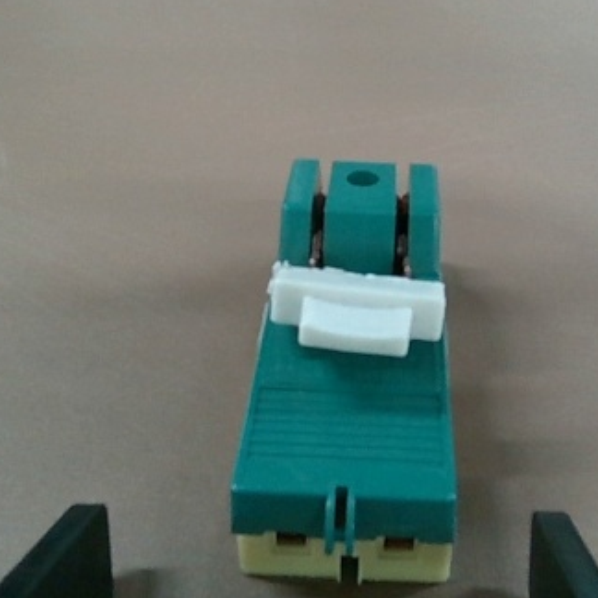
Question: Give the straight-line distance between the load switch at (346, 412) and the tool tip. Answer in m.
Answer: Around 0.04 m, I'd say.

